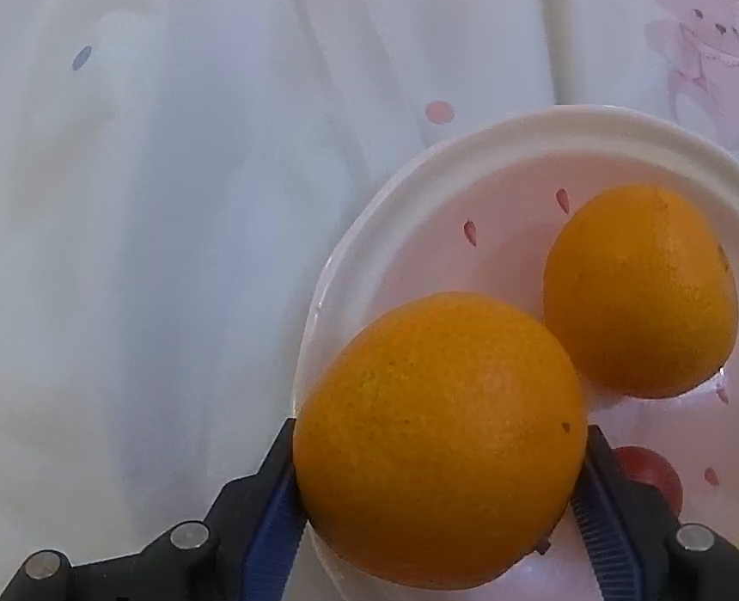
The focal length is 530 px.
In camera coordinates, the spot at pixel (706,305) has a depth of 4.7 inches.
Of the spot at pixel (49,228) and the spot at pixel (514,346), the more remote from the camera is the spot at pixel (49,228).
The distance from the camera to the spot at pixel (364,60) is 7.1 inches.
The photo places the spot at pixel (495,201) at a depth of 6.4 inches.
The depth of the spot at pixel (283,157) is 6.7 inches.
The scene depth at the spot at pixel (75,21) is 6.3 inches.
